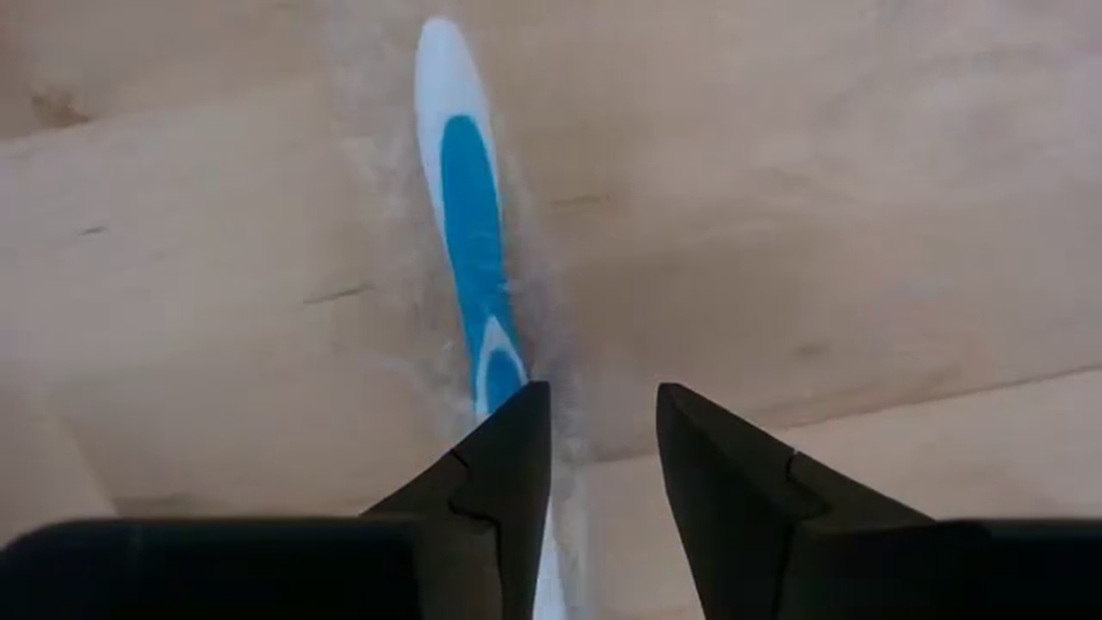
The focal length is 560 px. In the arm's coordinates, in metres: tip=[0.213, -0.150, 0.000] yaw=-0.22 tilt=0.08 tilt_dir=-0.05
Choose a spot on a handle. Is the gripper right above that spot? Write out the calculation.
Handle: at (495, 372)
Where the gripper would land: (594, 372)
Gap right in the picture ≈ -0.023 m
Gap up in the picture ≈ 0.000 m
Picture right, in the arm's axes = (cos(yaw), sin(yaw)) = (cos(-0.22), sin(-0.22)) = (0.976, -0.218)
Picture up, in the arm's axes = (-sin(yaw), cos(yaw)) = (0.218, 0.976)
Move = gap right · picture right + gap up · picture up = -0.023 · (0.976, -0.218) + 0.000 · (0.218, 0.976) = (-0.022, 0.005) m
Target = tip + move = (0.213, -0.150) + (-0.022, 0.005) = (0.191, -0.145) m
Length of the move = √((-0.022)² + 0.005²) = 0.023 m
Lined up (within 0.02 m)? 0.023 ≥ 0.02, so no
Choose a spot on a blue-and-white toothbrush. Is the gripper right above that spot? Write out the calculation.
Blue-and-white toothbrush: at (465, 205)
Where the gripper would land: (594, 372)
Gap right in the picture ≈ -0.027 m
Gap up in the picture ≈ 0.038 m
Picture right, in the arm's axes = (cos(yaw), sin(yaw)) = (cos(-0.22), sin(-0.22)) = (0.976, -0.218)
Picture up, in the arm's axes = (-sin(yaw), cos(yaw)) = (0.218, 0.976)
Move = gap right · picture right + gap up · picture up = -0.027 · (0.976, -0.218) + 0.038 · (0.218, 0.976) = (-0.018, 0.043) m
Target = tip + move = (0.213, -0.150) + (-0.018, 0.043) = (0.195, -0.107) m
Length of the move = √((-0.018)² + 0.043²) = 0.047 m
Lined up (within 0.02 m)? 0.047 ≥ 0.02, so no
